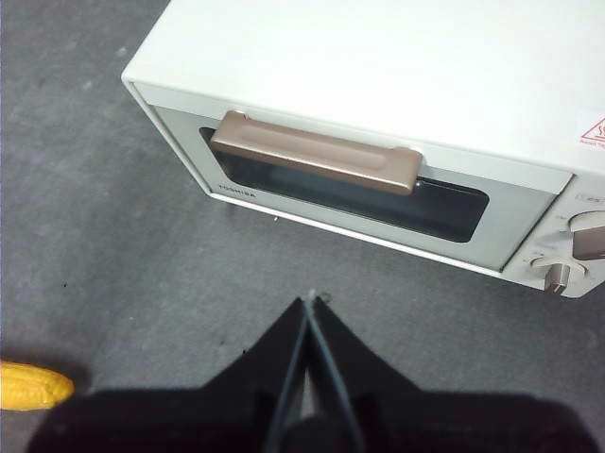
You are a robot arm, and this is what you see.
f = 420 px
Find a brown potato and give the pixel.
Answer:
There isn't a brown potato in this view.
